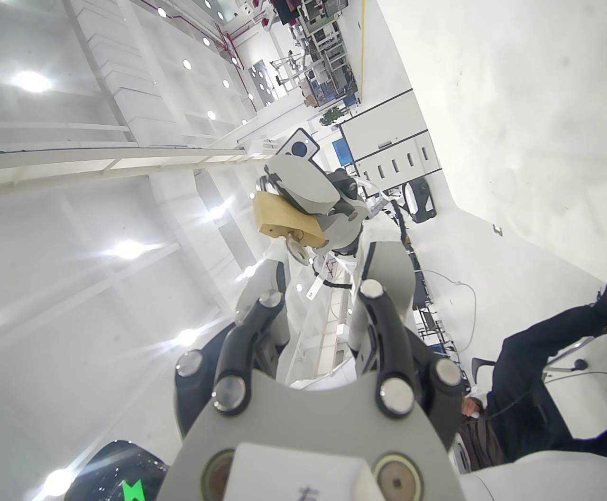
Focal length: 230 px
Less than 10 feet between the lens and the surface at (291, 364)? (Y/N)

N

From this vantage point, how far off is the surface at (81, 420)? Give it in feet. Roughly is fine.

7 feet

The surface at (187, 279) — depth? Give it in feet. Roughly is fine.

14 feet

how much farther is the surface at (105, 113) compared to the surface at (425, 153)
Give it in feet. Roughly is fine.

6 feet

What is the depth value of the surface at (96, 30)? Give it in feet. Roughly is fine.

12 feet

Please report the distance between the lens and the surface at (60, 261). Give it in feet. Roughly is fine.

8 feet

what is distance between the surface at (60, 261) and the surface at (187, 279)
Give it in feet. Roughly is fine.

6 feet

